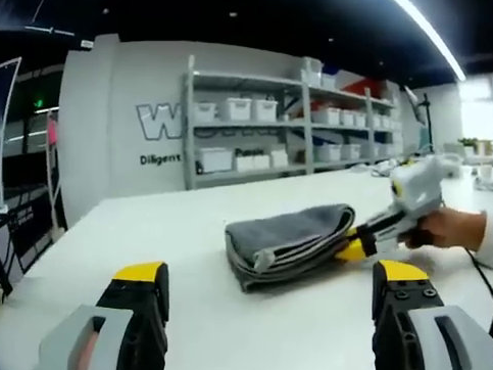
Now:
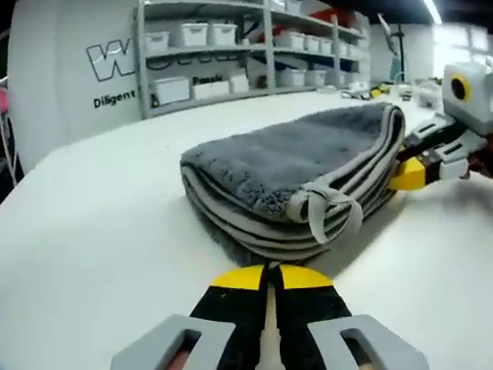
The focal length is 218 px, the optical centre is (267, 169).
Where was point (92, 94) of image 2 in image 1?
[139, 151]
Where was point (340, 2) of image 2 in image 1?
[372, 72]
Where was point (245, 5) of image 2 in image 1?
[285, 82]
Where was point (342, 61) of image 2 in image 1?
[376, 133]
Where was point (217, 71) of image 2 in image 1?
[259, 144]
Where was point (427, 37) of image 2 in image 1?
[455, 94]
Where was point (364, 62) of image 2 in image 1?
[397, 133]
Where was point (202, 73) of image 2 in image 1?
[245, 145]
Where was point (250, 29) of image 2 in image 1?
[290, 103]
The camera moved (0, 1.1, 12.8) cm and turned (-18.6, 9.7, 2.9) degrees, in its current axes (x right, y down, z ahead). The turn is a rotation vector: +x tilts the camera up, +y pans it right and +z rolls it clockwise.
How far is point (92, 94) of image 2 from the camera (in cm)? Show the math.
Match in image 1: (139, 151)
Lens distortion: too large to triangulate
Estimated depth ~ 173.9 cm
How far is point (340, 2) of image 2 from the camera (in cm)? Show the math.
Match in image 1: (372, 72)
Lens distortion: too large to triangulate
Estimated depth ~ 379.9 cm
